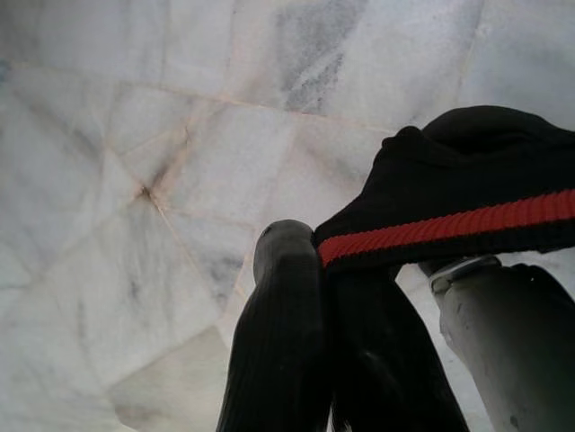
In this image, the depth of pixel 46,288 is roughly 0.873 m.
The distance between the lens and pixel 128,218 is 0.795 m.
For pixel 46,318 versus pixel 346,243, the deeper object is pixel 46,318.
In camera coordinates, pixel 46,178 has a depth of 0.851 m.
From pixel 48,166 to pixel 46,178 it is 0.028 m.
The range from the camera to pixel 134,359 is 0.821 m.
